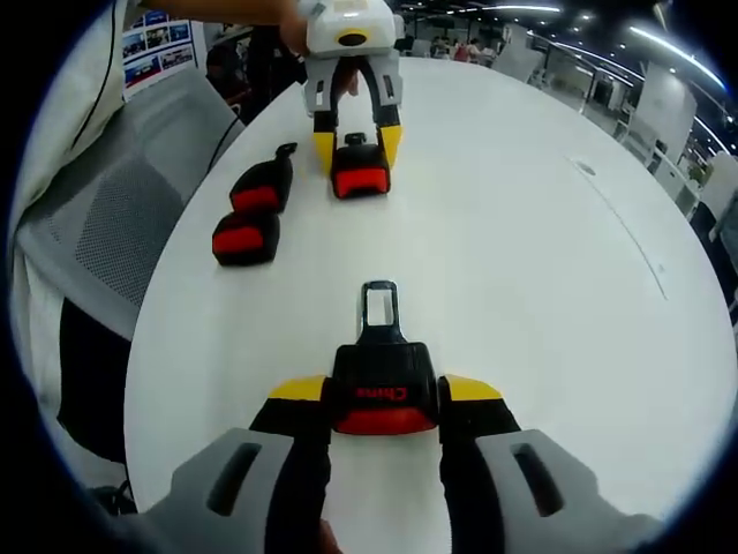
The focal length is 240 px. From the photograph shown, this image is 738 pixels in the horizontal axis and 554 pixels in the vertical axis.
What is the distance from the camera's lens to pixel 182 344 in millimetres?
141

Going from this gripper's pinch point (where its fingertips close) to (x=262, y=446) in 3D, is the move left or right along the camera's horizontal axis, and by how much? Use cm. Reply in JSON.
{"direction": "left", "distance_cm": 3.7}

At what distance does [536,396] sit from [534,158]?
365 millimetres

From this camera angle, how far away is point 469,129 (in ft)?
1.13

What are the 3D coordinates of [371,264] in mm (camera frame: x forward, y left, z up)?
(184, 3, 9)

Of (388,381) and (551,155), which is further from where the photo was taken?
(551,155)

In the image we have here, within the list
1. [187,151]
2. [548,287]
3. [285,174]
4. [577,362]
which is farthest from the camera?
[187,151]

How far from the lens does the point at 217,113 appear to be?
31.7cm

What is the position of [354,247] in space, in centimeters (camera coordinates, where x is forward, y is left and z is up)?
(19.5, 1.7, 2.4)

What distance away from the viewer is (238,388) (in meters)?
0.13

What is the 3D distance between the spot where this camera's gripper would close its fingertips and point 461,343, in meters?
0.06

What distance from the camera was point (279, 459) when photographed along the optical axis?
0.159 ft

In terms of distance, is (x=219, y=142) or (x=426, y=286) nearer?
(x=426, y=286)

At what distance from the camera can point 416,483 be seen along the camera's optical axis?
0.322 feet

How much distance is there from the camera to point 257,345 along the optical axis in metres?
0.15

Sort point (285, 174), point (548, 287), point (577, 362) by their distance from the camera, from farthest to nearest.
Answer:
point (285, 174), point (548, 287), point (577, 362)

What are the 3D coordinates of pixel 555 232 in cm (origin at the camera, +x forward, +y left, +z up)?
(21.3, -19.7, 4.9)

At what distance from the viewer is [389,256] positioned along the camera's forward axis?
0.19 meters

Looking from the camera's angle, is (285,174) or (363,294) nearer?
(363,294)

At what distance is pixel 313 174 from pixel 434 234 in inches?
6.34

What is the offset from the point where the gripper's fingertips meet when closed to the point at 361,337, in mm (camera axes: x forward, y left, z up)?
(12, 12, 27)

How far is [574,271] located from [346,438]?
0.793ft

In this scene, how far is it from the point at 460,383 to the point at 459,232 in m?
0.14

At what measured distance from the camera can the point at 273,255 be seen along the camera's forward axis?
18.2 centimetres

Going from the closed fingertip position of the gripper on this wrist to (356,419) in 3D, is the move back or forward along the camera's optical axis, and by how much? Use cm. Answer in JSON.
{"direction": "back", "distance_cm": 2.4}

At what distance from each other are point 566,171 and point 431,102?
0.31 meters

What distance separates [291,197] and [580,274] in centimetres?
30.9
